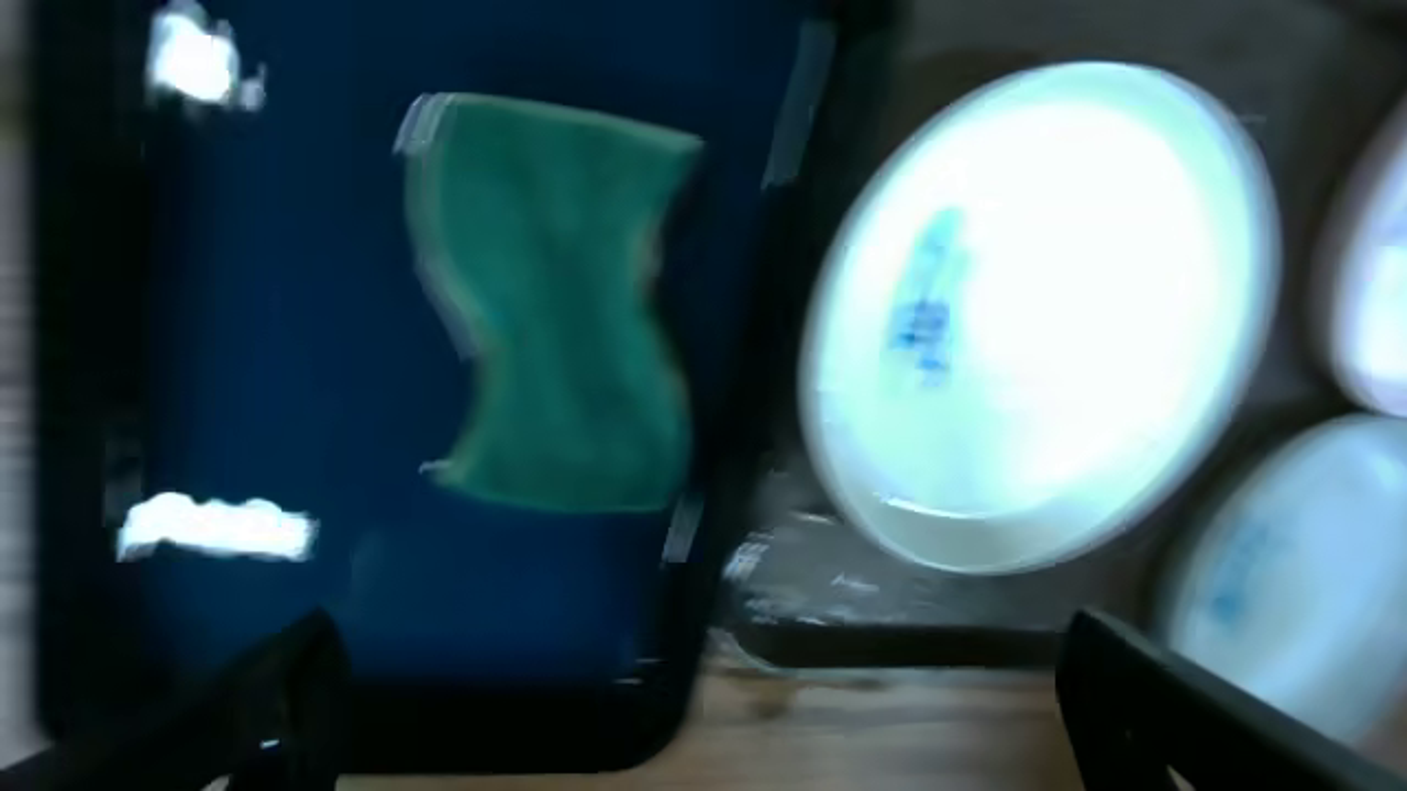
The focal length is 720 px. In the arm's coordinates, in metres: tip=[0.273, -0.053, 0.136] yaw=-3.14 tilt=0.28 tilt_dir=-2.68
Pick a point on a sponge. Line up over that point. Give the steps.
Sponge: pixel (544, 183)
Spot straight below the gripper: (596, 380)
Error right in the image ≈ -0.012 m
Error up in the image ≈ 0.055 m
Image right, in the arm's axes = (cos(yaw), sin(yaw)) = (cos(-3.14), sin(-3.14)) = (-1.000, -0.002)
Image up, in the arm's axes = (-sin(yaw), cos(yaw)) = (0.002, -1.000)
Move = error right · image right + error up · image up = -0.012 · (-1.000, -0.002) + 0.055 · (0.002, -1.000) = (0.012, -0.055) m
Target = tip + move = (0.273, -0.053) + (0.012, -0.055) = (0.285, -0.108) m
Length of the move = √(0.012² + (-0.055)²) = 0.056 m
Lined up before moving (within 0.02 m)? 0.056 ≥ 0.02, so no
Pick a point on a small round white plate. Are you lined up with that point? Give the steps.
Small round white plate: pixel (1038, 321)
Spot straight below the gripper: (596, 380)
Error right in the image ≈ 0.169 m
Error up in the image ≈ 0.004 m
Image right, in the arm's axes = (cos(yaw), sin(yaw)) = (cos(-3.14), sin(-3.14)) = (-1.000, -0.002)
Image up, in the arm's axes = (-sin(yaw), cos(yaw)) = (0.002, -1.000)
Move = error right · image right + error up · image up = 0.169 · (-1.000, -0.002) + 0.004 · (0.002, -1.000) = (-0.169, -0.004) m
Target = tip + move = (0.273, -0.053) + (-0.169, -0.004) = (0.104, -0.057) m
Length of the move = √((-0.169)² + (-0.004)²) = 0.169 m
Lined up (within 0.02 m)? 0.169 ≥ 0.02, so no
